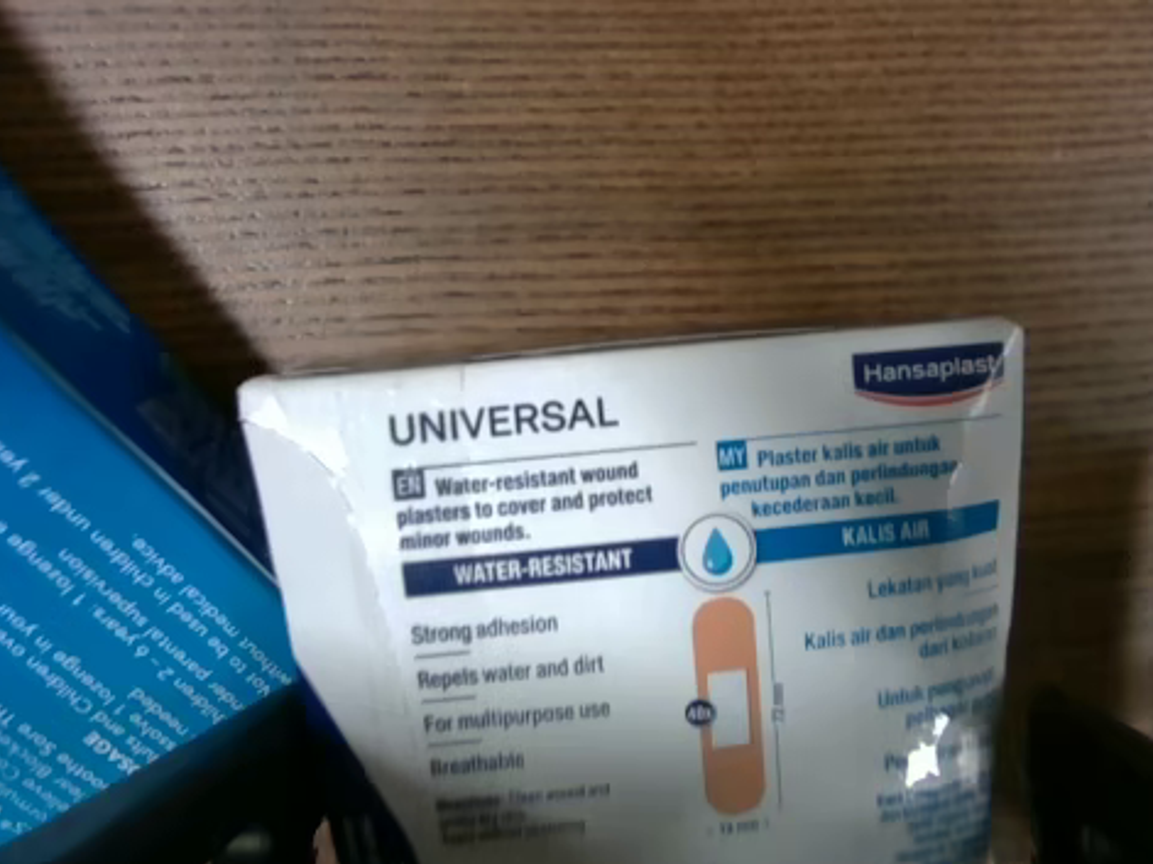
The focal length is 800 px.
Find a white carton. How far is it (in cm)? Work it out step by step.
Position in the image: (647, 554)
Edge pixels: (294, 649), (1009, 595)
Size in the image = √((1009 − 294)² + (649 − 595)²) = 717 px
Actual size ≈ 7.6 cm
Depth = focal length × actual size ÷ size in the image = 800 × 7.6 ÷ 717 = 8.5 cm
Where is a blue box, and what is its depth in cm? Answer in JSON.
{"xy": [94, 627], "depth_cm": 8.9}
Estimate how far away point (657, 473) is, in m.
0.08
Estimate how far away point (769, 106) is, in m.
0.11
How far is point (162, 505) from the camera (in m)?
0.09
